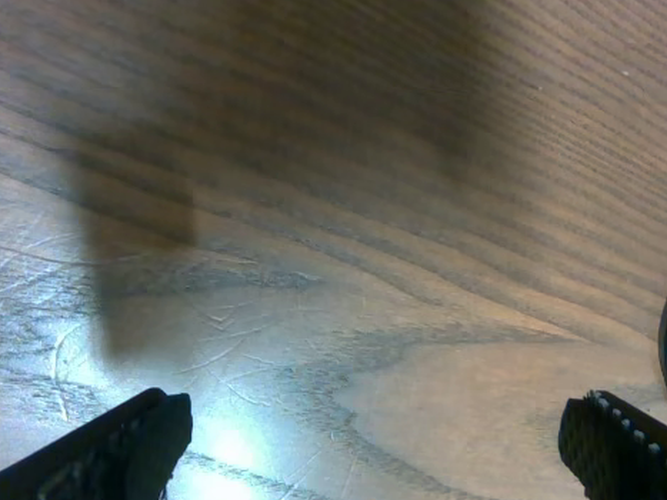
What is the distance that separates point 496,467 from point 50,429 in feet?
0.506

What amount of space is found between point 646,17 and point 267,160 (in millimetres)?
140

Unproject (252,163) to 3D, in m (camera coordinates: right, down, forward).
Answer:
(-0.022, -0.024, 0.133)

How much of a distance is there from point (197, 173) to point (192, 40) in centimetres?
3.4

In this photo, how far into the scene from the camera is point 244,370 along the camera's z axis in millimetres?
145

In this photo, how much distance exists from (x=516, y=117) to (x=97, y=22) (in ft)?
0.398

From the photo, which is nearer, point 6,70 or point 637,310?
point 6,70

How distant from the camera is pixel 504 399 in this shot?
172 mm

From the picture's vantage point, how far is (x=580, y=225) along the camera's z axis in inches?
6.43

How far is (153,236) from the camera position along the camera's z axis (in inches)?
5.15

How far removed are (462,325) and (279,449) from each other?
0.244 feet

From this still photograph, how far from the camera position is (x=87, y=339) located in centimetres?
13.3

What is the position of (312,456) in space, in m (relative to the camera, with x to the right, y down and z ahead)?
(-0.007, 0.070, 0.157)

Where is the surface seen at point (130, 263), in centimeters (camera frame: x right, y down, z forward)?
(-5.4, 0.4, 13.1)

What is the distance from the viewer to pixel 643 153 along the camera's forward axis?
163mm

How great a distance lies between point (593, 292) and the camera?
0.171m

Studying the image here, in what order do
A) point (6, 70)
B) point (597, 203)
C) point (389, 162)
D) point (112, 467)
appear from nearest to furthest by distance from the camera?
point (112, 467)
point (6, 70)
point (389, 162)
point (597, 203)

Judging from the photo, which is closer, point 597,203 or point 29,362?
point 29,362

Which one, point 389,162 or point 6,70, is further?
point 389,162

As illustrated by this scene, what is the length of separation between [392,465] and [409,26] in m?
0.147

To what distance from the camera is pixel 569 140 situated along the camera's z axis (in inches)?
6.09

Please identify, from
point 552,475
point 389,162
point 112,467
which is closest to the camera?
point 112,467

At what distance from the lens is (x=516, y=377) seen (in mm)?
171
